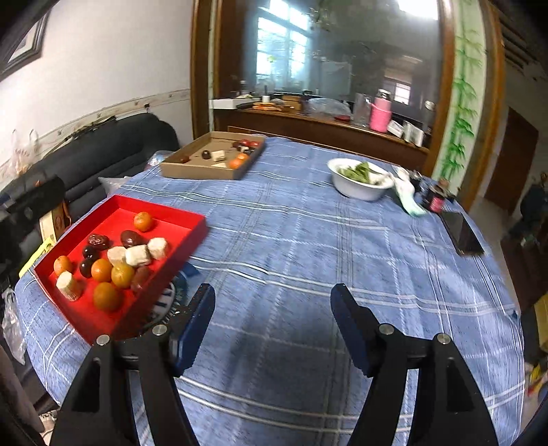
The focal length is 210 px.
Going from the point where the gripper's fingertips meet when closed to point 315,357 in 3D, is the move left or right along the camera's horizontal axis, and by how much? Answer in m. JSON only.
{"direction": "right", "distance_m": 0.040}

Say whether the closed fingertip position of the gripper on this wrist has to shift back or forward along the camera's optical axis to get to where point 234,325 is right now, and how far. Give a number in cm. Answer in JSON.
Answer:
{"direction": "forward", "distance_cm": 7.0}

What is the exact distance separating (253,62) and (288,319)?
1405 millimetres

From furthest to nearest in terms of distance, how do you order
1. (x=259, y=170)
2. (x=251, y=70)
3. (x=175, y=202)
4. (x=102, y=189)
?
(x=251, y=70) > (x=102, y=189) > (x=259, y=170) > (x=175, y=202)

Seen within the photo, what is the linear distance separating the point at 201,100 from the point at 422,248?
5.050ft

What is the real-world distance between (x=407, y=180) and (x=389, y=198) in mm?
64

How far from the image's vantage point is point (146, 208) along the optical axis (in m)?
0.322

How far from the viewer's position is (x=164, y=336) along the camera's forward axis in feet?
0.214

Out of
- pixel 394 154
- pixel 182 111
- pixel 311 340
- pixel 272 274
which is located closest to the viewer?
pixel 311 340

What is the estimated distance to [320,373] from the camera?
0.525 feet

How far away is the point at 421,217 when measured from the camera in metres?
0.375

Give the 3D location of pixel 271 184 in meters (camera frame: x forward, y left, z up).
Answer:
(0.449, 0.004, 0.101)

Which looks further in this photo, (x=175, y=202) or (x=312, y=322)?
(x=175, y=202)

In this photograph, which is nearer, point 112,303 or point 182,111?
point 112,303

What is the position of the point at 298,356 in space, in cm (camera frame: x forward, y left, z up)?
(17.5, -2.4, -12.0)

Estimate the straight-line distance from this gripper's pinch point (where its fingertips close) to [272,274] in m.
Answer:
0.128

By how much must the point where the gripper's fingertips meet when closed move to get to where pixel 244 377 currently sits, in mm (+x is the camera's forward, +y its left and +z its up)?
(26, 27, -96)

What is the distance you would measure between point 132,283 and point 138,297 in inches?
1.16

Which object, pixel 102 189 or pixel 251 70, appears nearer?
pixel 102 189

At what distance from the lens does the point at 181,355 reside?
0.062 metres

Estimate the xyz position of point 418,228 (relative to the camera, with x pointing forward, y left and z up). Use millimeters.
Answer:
(350, -292, 5)

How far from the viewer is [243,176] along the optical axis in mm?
473

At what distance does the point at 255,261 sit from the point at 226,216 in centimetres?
11.7

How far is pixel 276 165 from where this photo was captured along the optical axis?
0.538 m

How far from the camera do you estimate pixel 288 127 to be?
89.1 cm

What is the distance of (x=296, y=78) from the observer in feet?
3.023
